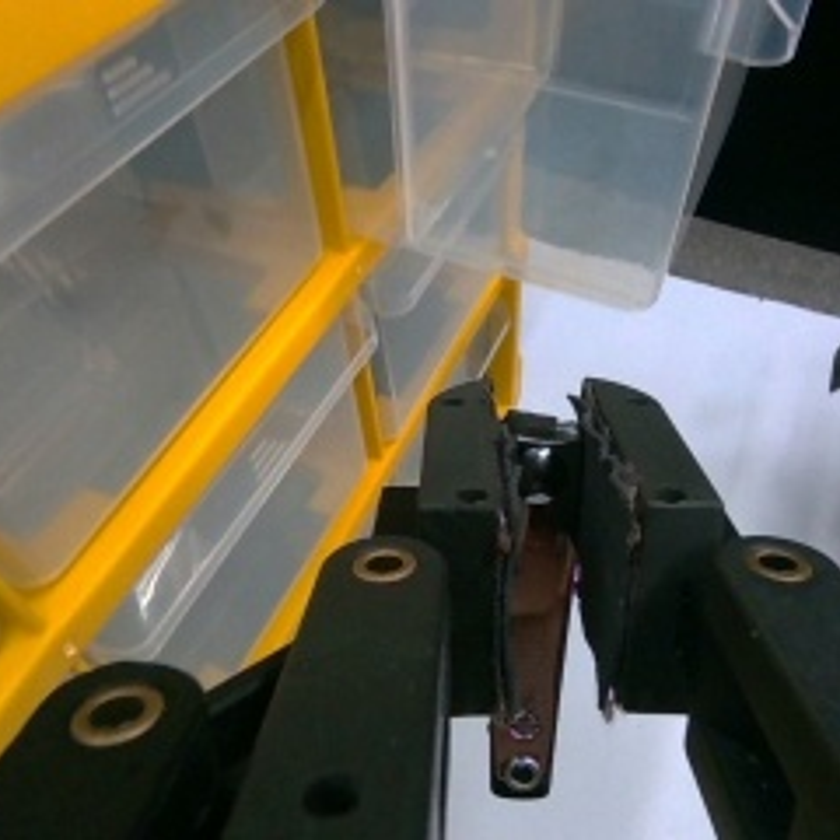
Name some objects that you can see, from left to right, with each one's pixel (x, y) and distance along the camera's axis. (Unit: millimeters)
clear plastic drawer: [208, 596], 200 mm
clear plastic drawer: [544, 141], 170 mm

